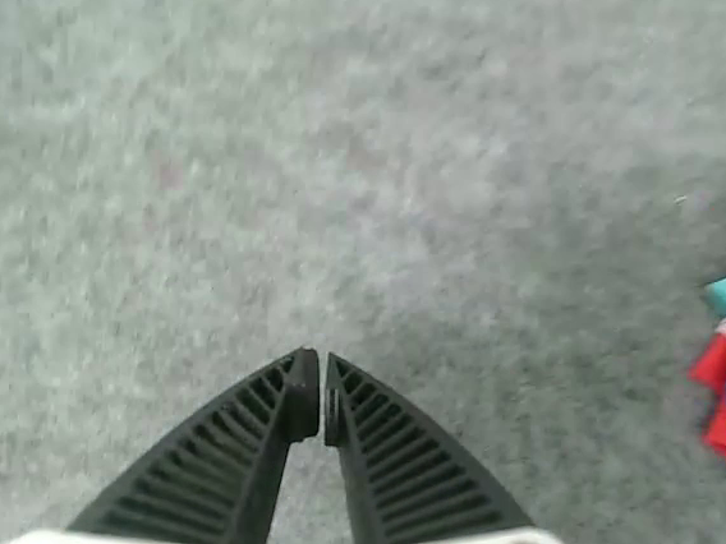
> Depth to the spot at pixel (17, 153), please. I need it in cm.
approximately 19.5 centimeters
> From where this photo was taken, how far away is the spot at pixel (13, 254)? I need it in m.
approximately 0.183 meters
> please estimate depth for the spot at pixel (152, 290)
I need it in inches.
approximately 7.2 inches
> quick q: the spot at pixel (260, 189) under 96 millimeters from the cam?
no
